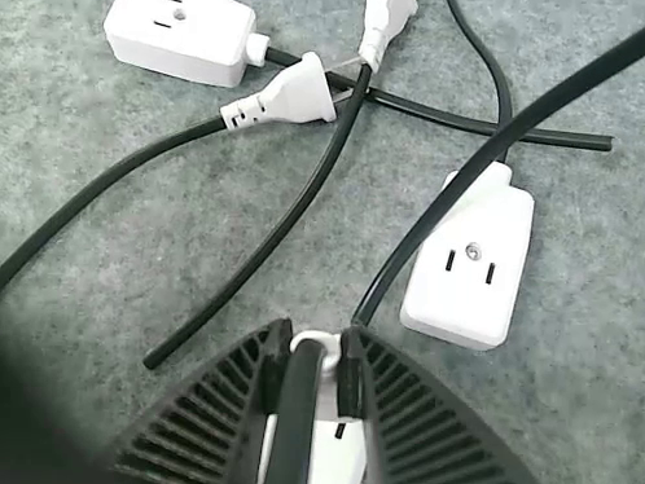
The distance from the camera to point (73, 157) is twenty-two centimetres.
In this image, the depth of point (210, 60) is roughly twenty-one centimetres.
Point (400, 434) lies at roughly nine centimetres from the camera.
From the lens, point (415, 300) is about seventeen centimetres away.
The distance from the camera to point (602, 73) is eleven centimetres.
